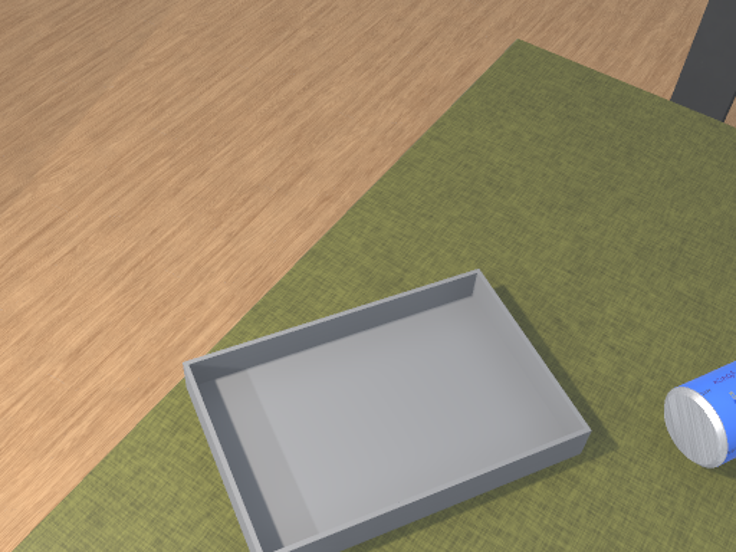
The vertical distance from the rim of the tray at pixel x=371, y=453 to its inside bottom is 31 mm.
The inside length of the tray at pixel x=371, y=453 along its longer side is 259 mm.
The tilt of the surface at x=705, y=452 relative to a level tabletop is 90 degrees.
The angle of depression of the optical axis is 49 degrees.
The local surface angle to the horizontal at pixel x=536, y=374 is 89 degrees.
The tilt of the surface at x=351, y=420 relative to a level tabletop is 0 degrees.
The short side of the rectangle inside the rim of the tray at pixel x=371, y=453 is 169 mm.
